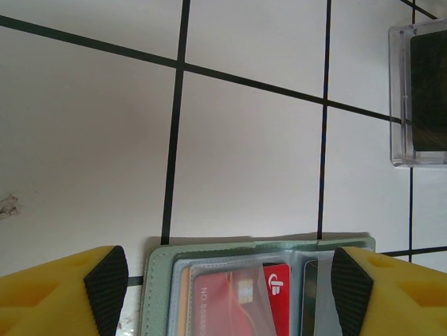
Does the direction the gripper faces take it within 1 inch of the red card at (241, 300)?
No
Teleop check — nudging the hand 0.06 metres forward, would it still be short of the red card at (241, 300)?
No
